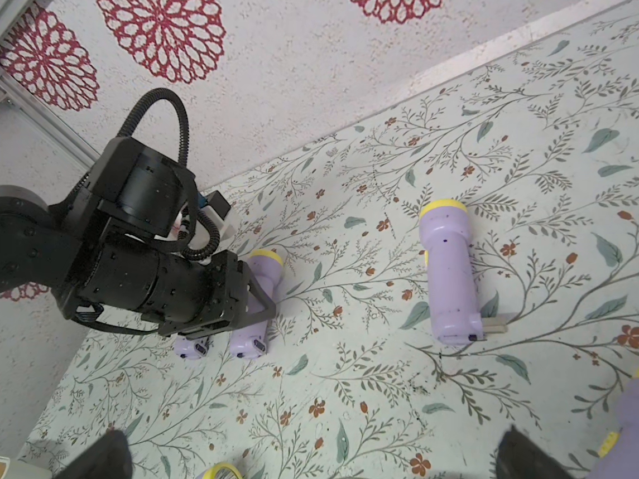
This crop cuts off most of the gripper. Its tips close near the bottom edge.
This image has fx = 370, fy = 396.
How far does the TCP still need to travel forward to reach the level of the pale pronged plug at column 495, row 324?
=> That'd be 168 millimeters.
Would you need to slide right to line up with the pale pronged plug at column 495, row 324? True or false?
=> True
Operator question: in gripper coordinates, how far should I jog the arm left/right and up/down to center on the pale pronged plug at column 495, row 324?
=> It's 136 millimeters right and 92 millimeters down.
